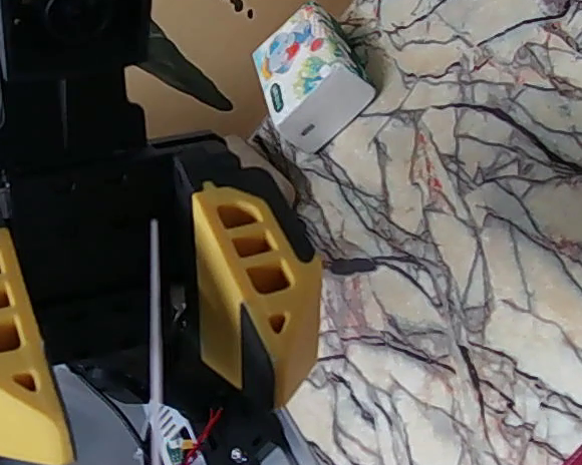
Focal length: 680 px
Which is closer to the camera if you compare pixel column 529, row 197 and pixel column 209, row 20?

Pixel column 529, row 197

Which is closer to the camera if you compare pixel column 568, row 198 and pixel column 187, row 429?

Pixel column 568, row 198

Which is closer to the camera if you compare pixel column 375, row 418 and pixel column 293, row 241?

Pixel column 293, row 241

